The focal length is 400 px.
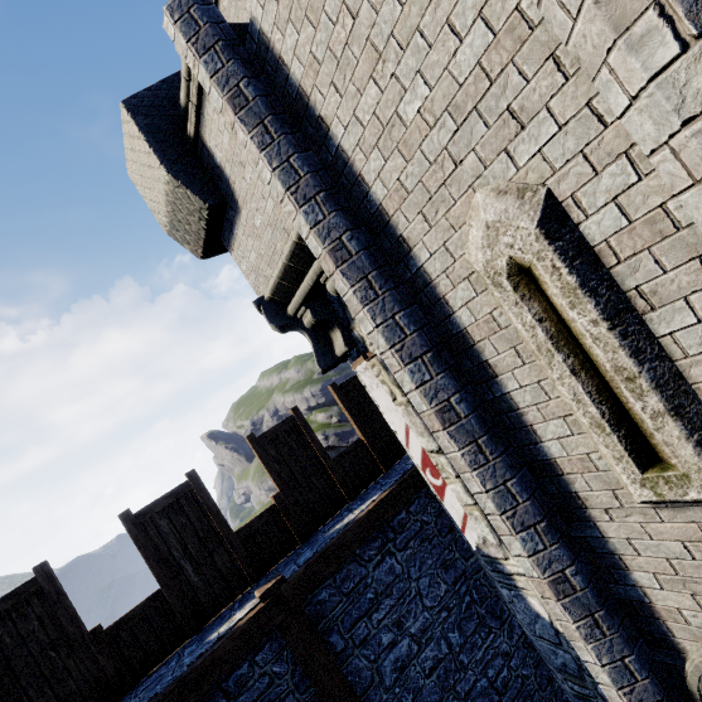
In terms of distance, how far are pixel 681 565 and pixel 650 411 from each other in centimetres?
158

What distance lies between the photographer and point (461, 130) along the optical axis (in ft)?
10.0

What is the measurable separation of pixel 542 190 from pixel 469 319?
1.34 m

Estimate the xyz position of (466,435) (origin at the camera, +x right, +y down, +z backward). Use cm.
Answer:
(115, 83, -390)

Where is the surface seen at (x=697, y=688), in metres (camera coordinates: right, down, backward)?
(3.16, 3.07, -3.49)

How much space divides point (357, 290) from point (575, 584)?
11.6ft

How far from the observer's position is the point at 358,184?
4.15m

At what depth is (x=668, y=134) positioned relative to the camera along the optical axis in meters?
1.78

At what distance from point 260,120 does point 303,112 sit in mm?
457

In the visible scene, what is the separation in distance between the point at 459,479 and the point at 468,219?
3.35 m

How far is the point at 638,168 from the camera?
231cm

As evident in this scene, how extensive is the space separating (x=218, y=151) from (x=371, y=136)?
7.69ft

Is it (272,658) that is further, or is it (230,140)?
(272,658)

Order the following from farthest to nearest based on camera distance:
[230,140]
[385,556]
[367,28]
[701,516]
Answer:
[385,556] → [230,140] → [367,28] → [701,516]

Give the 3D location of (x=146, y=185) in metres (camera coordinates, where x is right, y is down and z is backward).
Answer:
(-2.99, -2.43, -6.12)

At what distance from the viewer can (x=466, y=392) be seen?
397 cm

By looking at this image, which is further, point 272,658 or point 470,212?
point 272,658

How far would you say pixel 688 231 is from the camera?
225cm

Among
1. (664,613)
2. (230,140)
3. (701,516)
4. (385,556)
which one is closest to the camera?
(701,516)

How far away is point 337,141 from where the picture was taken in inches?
162

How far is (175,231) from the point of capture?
6.28 meters

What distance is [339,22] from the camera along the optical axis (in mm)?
3472

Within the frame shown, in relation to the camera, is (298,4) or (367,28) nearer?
(367,28)
